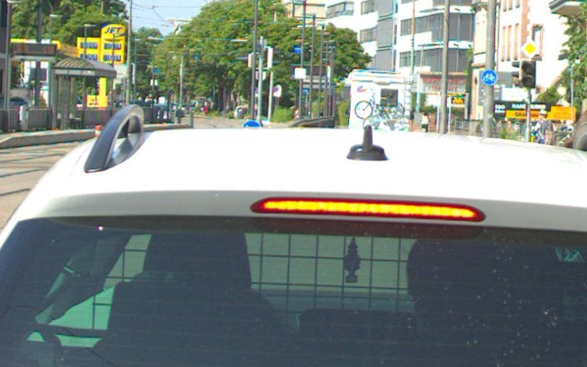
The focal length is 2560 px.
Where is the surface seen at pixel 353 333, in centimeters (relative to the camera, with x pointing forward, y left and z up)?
(382, -9, -22)

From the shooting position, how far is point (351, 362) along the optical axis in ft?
12.7

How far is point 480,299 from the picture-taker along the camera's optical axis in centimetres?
376

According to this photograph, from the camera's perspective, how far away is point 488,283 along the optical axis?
3934 mm

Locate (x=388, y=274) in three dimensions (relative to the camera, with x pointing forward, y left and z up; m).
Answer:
(3.93, -0.15, -0.14)

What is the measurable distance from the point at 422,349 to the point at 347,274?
21 cm

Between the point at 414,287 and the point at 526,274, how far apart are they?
31 centimetres

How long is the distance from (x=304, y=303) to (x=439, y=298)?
0.26 metres

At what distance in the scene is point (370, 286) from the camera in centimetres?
367

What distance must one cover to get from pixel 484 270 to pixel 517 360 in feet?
0.48

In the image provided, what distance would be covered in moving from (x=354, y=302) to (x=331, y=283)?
6 centimetres

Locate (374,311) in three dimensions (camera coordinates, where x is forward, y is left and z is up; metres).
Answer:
(3.77, -0.12, -0.19)

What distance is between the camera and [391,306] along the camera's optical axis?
3651 millimetres

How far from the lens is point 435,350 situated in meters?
3.74

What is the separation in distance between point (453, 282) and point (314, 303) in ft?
0.69

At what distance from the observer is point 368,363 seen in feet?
13.1

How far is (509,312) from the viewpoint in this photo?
390cm

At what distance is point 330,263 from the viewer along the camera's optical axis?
3928mm
